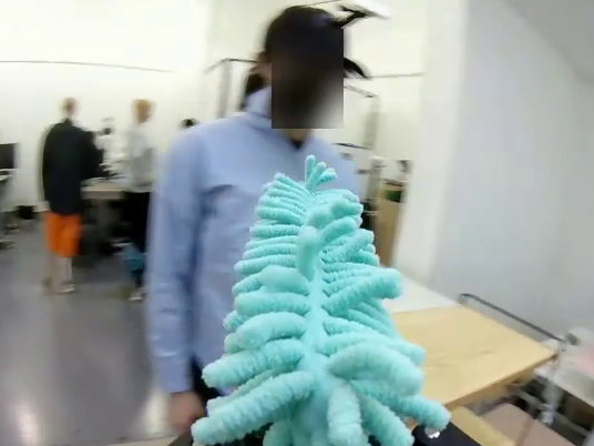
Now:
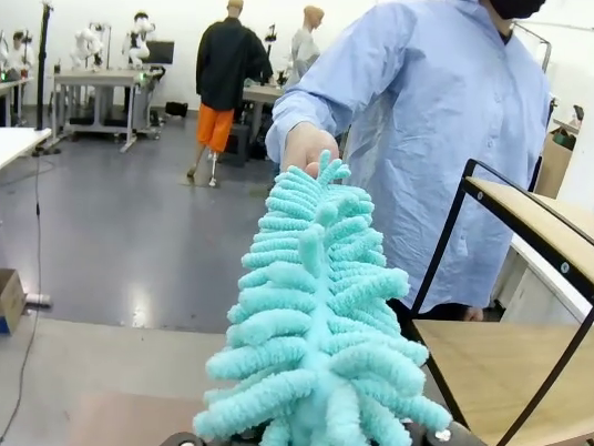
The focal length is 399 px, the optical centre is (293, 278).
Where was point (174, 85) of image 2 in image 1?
[19, 189]
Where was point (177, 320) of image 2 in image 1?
[65, 437]
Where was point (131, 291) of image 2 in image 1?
[15, 411]
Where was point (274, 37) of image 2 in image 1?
[110, 129]
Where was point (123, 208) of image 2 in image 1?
out of view
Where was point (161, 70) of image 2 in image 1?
[5, 175]
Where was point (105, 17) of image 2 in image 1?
out of view
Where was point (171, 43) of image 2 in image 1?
[15, 145]
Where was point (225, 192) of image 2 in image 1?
[83, 296]
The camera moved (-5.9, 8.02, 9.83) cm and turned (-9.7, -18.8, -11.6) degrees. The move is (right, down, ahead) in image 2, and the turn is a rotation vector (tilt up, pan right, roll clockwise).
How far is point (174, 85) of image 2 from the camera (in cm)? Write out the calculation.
Match in image 1: (19, 189)
Lens distortion: too large to triangulate
Estimated depth ~ 564.4 cm
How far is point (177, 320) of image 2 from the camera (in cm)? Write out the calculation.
Match in image 1: (65, 437)
Lens distortion: too large to triangulate
Estimated depth ~ 205.4 cm
